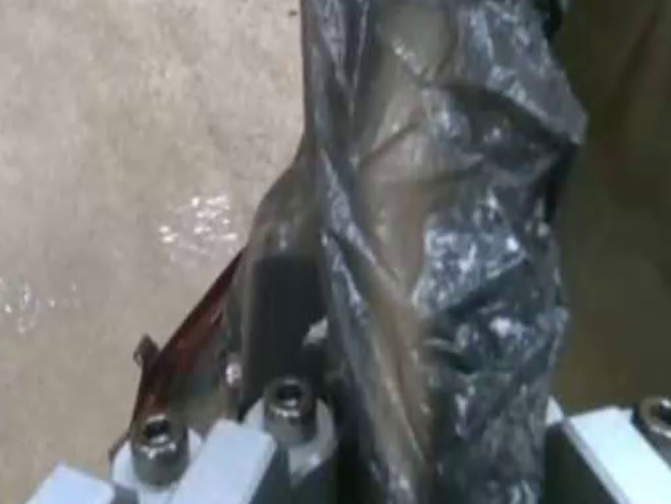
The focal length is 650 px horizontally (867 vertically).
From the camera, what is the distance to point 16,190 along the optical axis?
46.1cm

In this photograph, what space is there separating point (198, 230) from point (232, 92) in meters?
0.120

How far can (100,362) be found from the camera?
0.443m

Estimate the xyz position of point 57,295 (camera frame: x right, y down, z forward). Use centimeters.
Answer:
(-19.9, 2.4, 44.6)

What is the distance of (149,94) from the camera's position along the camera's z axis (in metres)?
0.546

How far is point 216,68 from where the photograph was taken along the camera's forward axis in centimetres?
58.9

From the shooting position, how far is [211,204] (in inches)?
20.92

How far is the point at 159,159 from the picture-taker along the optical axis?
0.527m

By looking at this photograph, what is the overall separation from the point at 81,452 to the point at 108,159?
18.0 centimetres

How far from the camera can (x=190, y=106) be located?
0.560 metres

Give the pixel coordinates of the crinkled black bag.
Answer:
(436, 196)

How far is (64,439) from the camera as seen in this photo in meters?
0.411

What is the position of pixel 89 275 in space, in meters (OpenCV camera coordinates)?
(-0.182, 0.013, 0.463)
